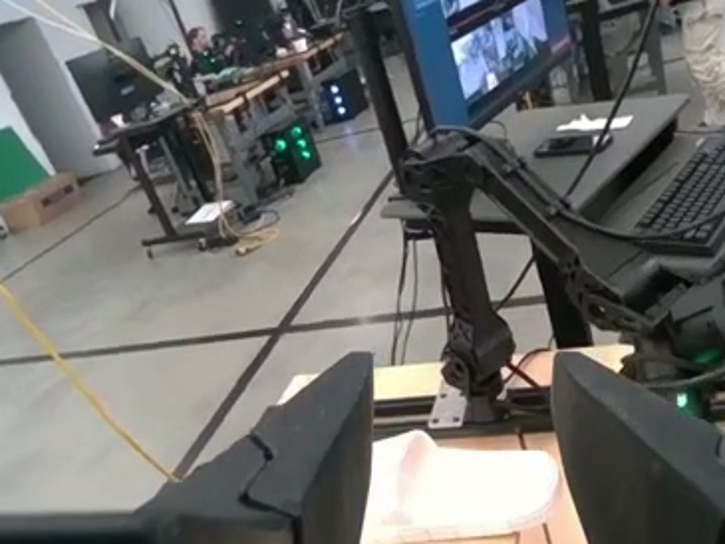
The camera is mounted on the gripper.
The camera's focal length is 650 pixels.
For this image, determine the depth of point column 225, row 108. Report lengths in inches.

181 in

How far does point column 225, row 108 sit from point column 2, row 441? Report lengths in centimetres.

254 cm

